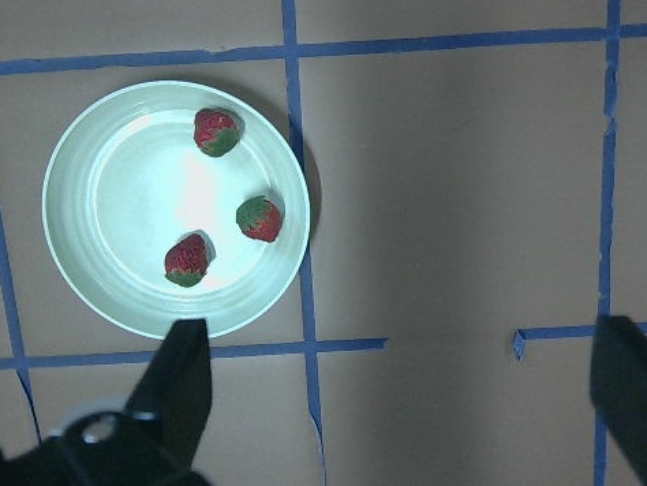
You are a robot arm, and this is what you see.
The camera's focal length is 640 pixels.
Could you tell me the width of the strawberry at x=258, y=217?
3.5 cm.
